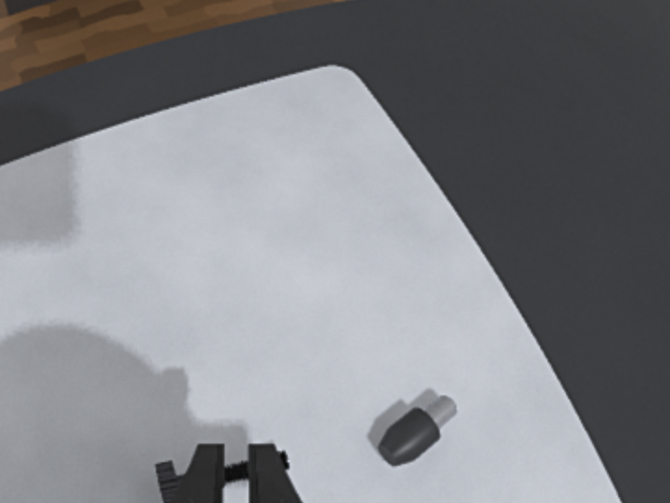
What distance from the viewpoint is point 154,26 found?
4.727 feet

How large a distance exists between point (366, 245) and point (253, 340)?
6.8 centimetres

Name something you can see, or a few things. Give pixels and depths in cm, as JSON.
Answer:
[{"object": "plug", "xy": [416, 431], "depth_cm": 21.0}]

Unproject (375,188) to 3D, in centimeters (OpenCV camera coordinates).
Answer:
(2.0, -3.0, 28.2)

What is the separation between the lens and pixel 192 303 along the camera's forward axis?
236 millimetres

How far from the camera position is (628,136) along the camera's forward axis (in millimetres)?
345

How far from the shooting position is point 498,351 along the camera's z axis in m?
0.25

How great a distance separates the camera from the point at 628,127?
34.9 cm

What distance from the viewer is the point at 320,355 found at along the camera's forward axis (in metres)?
0.23

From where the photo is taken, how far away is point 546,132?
328 mm

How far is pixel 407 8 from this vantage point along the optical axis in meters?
0.36

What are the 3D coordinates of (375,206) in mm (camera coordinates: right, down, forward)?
(19, -21, 277)
